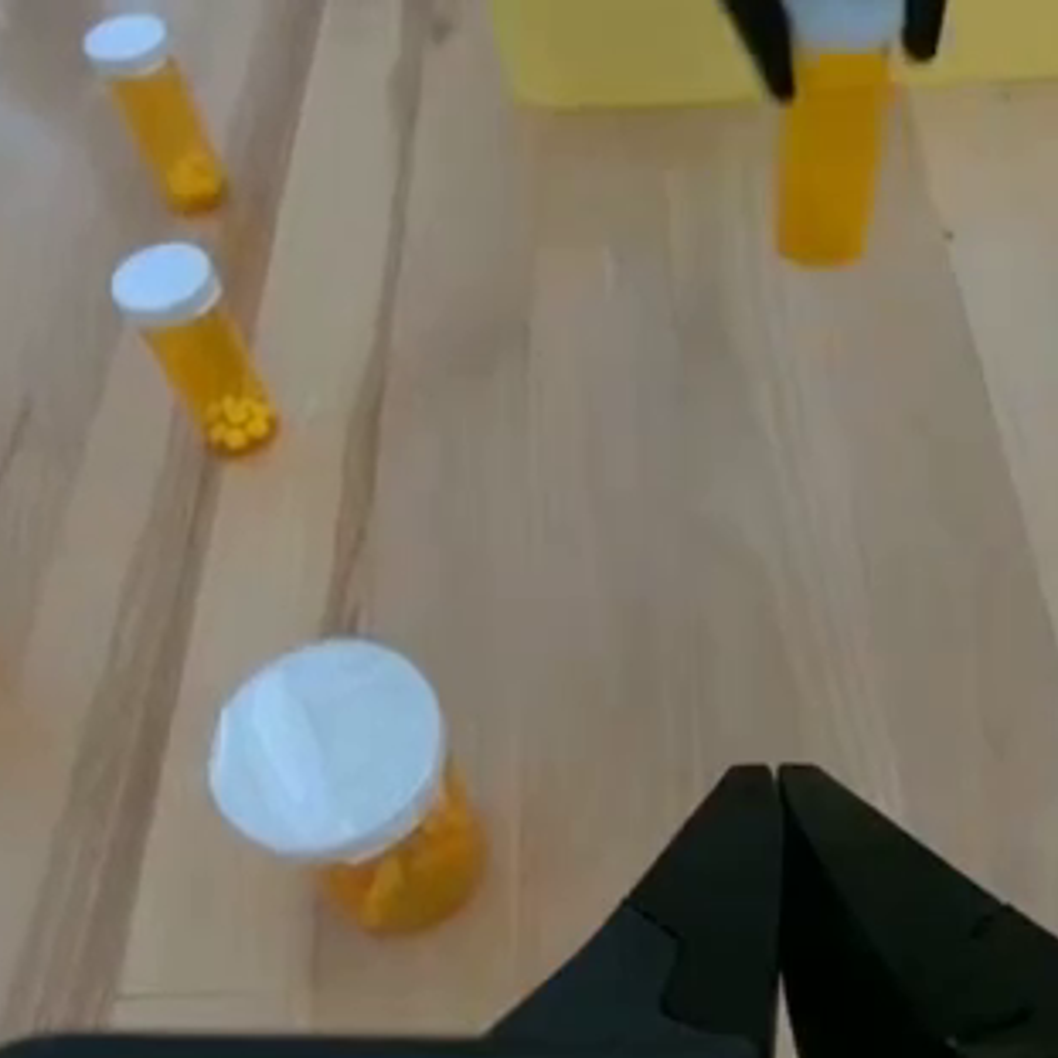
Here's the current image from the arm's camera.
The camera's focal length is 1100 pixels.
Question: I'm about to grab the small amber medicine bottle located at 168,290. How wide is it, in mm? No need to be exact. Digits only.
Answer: 24

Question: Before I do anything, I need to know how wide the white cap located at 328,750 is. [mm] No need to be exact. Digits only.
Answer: 45

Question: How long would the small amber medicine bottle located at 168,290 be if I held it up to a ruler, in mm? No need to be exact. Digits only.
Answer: 63

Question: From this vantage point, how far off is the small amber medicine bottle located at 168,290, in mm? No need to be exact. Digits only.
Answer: 289

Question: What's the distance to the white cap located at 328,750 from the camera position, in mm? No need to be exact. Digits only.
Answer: 209

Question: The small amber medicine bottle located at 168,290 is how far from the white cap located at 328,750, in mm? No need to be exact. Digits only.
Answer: 152

